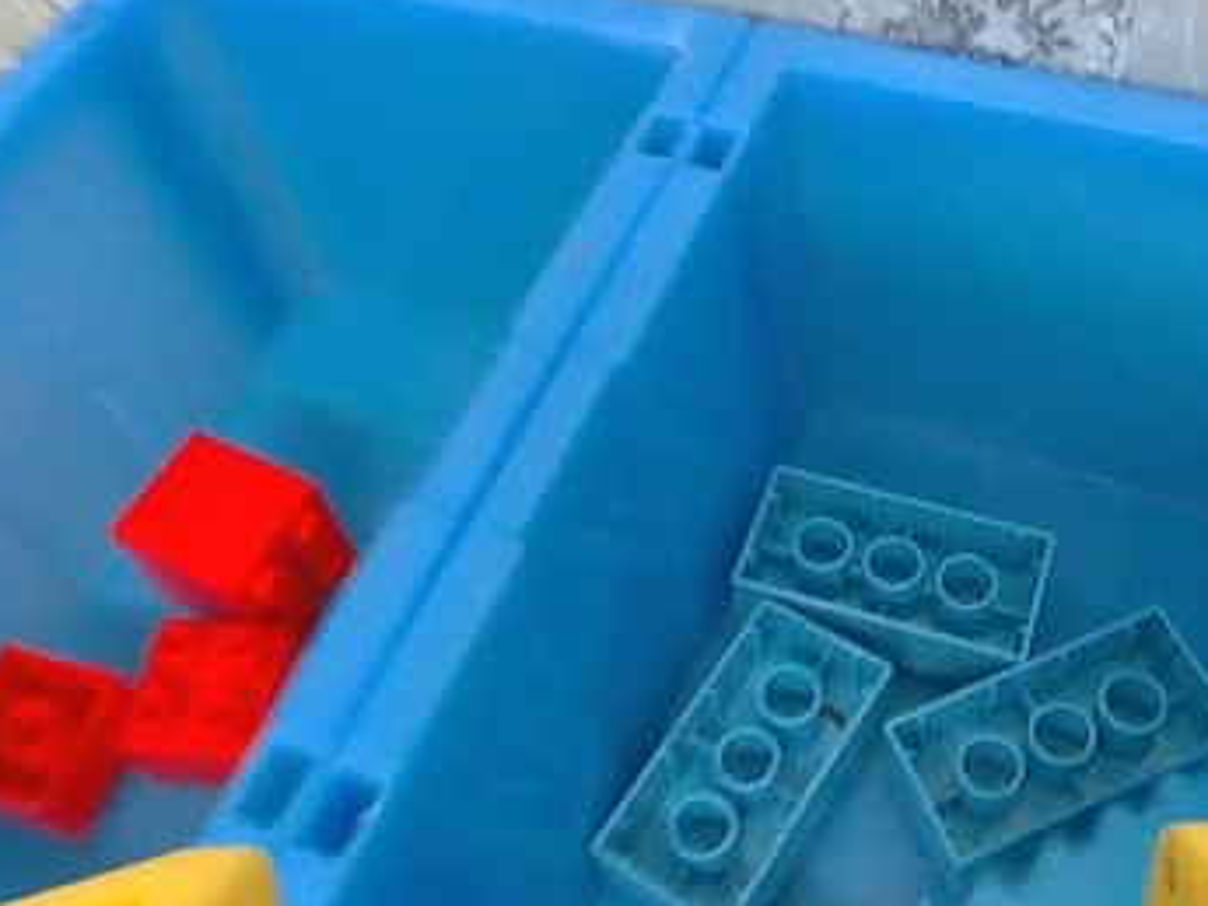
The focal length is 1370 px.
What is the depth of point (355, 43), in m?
0.309
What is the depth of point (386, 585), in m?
0.205
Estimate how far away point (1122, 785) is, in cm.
26.4
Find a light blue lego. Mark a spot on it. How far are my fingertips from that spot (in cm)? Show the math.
Where the fingertips would meet: at (713, 900), depth ~ 9.3 cm
Light blue lego: at (940, 589), depth ~ 28.9 cm
Ahead = object depth - fingertip depth = 28.9 - 9.3 = 19.6 cm
Right of the fingertips ~ 5.0 cm
Down from the fingertips ~ 0.8 cm
Distance = sqrt(ahead**2 + right**2 + down**2) = sqrt(19.6**2 + 5.0**2 + 0.8**2) = 20.2 cm
